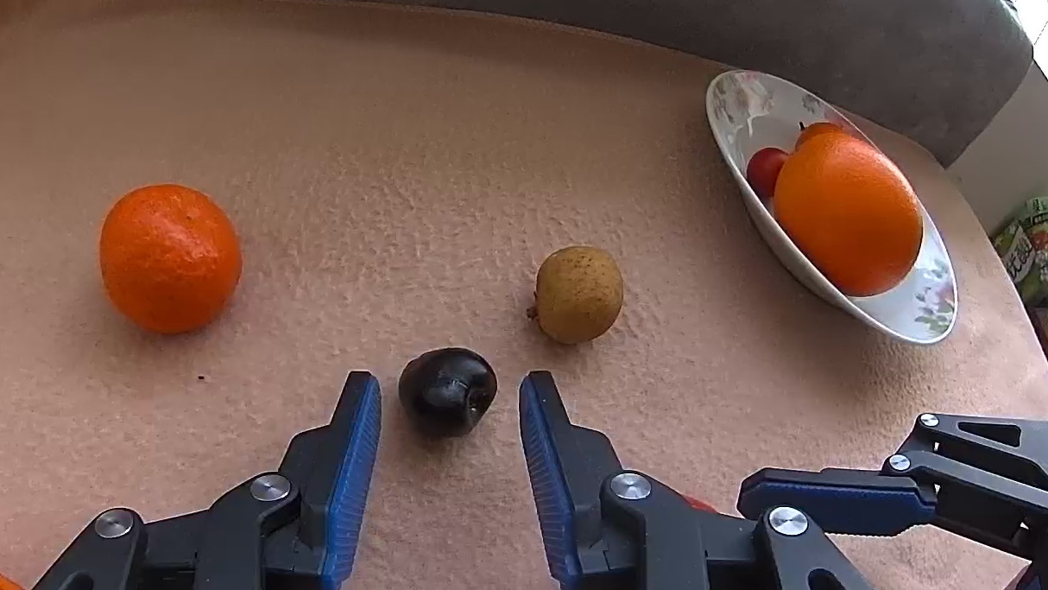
If the photo is revealed on screen with an upward wipe, which of the big mandarin at pixel [170, 250] or the dark cherry at pixel [449, 387] shows up first?
=> the dark cherry
Which of the big mandarin at pixel [170, 250] or the dark cherry at pixel [449, 387] survives longer if the picture is cropped downward from its top?
=> the dark cherry
To approach the big mandarin at pixel [170, 250], should a gripper at the image's centre head right or left in the picture?
=> left
Which side of the big mandarin at pixel [170, 250] is the dark cherry at pixel [449, 387] on, right or left?
=> right
Where, left or right, would the floral plate at pixel [755, 111] be in a top-bottom flipped copy of the picture?
=> right
